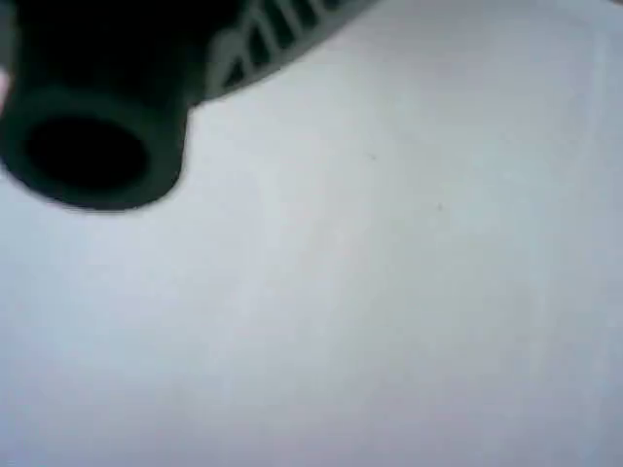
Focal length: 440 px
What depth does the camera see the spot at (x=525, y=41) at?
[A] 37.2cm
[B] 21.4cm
B
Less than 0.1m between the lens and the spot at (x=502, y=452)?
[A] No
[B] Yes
A
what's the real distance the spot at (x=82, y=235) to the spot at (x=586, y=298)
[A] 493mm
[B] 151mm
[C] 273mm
C
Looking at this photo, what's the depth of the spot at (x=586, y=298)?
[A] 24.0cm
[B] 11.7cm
A
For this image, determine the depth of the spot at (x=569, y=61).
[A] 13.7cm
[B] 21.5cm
B
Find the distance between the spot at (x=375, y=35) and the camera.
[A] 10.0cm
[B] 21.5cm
B
